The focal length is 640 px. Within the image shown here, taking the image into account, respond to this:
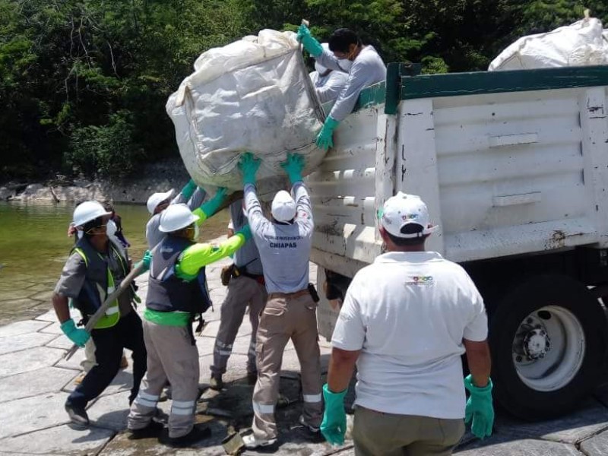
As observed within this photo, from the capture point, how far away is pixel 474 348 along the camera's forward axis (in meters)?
2.62

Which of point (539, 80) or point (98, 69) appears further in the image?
point (98, 69)

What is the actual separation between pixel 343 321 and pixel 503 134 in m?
2.00

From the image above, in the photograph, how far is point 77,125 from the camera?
27.5m

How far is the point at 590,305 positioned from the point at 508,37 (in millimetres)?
18376

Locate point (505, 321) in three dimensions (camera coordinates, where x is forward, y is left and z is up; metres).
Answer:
(3.97, -1.25, -0.58)

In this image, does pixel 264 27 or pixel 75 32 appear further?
pixel 75 32

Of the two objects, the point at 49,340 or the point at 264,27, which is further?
the point at 264,27

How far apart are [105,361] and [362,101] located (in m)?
2.57

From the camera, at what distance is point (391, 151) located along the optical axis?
3.76m

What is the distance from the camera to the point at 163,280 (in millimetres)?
4176

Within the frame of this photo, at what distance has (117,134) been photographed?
2600cm

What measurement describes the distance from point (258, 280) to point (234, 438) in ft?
4.47

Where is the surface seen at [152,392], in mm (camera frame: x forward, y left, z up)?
(4359, 1027, -1114)

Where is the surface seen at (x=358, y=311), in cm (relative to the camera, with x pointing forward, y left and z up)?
(253, -21, -33)

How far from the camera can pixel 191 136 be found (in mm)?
4434

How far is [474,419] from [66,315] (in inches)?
113

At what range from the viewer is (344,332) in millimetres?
2551

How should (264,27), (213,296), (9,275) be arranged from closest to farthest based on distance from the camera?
1. (213,296)
2. (9,275)
3. (264,27)

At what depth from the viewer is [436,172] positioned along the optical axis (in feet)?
12.4

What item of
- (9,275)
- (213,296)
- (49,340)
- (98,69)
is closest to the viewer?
(49,340)

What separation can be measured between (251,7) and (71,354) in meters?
20.2

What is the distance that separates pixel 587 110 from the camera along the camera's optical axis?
4.10m
